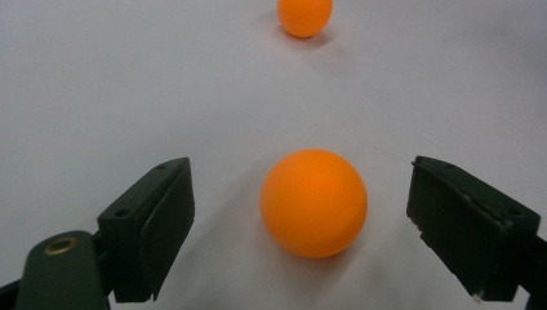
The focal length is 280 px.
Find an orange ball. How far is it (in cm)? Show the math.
Position in the image: (314, 190)
Endpoints: (261, 204), (367, 204)
Apparent span = 367 - 261 = 106 px
True span ≈ 3.6 cm
Distance = focal length · true span / apparent span = 280 · 3.6 / 106 = 9.5 cm
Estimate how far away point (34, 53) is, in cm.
16.6
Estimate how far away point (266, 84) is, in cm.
17.4
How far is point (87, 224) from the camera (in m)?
0.11
